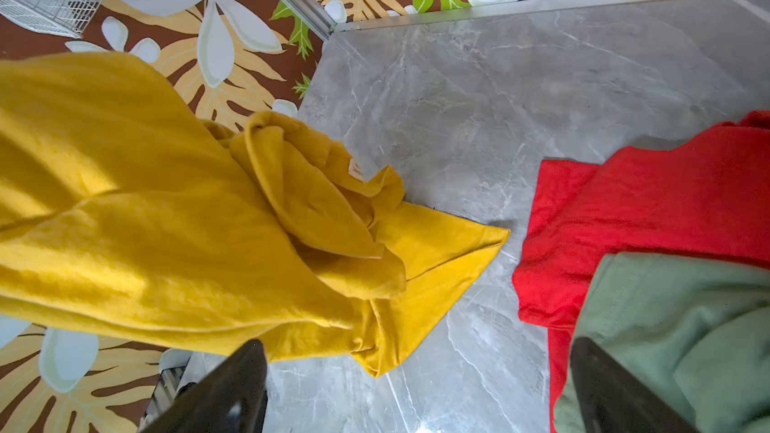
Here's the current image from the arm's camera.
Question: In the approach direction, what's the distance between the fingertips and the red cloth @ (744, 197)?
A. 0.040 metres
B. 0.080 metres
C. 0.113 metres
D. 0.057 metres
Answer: C.

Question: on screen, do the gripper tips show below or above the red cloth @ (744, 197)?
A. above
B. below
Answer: B.

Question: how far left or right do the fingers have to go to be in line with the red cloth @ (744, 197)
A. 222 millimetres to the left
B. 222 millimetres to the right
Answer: B.

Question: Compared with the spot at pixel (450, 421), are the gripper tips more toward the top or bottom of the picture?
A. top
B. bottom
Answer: A.

